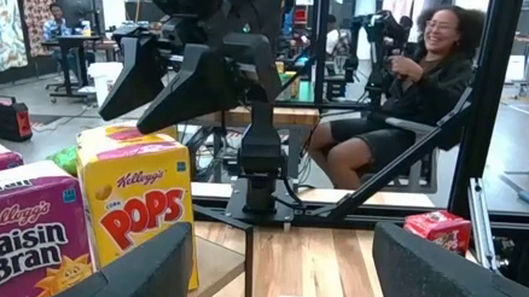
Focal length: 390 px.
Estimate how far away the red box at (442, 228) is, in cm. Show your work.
Real span ≈ 7.8 cm
Endpoints: (412, 215), (469, 240)
Span in the image = √((469 − 412)² + (240 − 215)²) = 62 px
Distance = focal length × real span ÷ span in the image = 390 × 7.8 ÷ 62 = 49.1 cm
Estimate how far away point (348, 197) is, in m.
0.721
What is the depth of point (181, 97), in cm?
30.9
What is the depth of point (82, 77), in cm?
506.0
